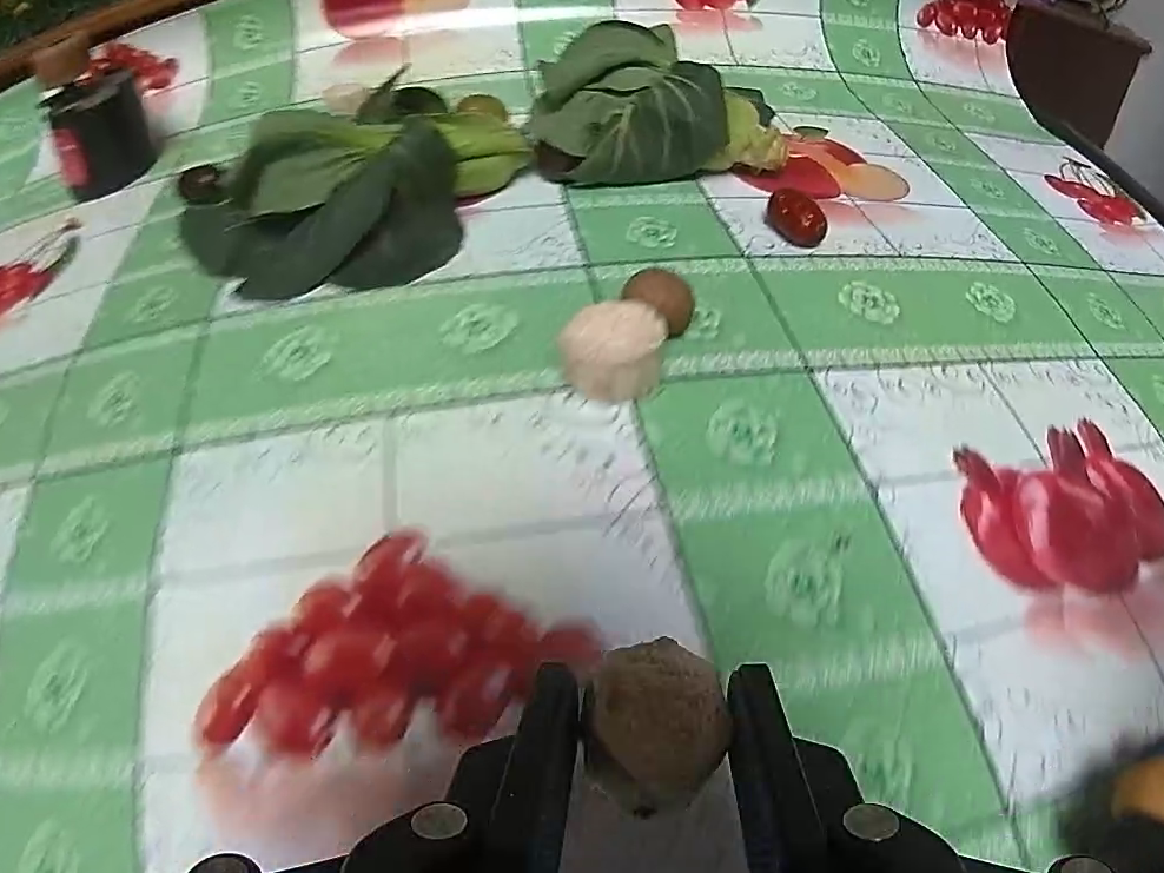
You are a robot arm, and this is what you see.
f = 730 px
Prompt: Could a parallel gripper set to 0.01 meters close around the rough brown fruit at [659, 731]? (Y/N)
Response: N

Prompt: Estimate depth: the round table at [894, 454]. No need to be exact.
Response: 0.20 meters

Prompt: Estimate the distance from the camera to the red date-like fruit at [797, 215]. No need to be exact.
Response: 0.26 meters

Prompt: Is the brown kiwi-like fruit at [661, 297] nearer the camera than the rough brown fruit at [659, 731], or is it the reverse?
Response: The rough brown fruit

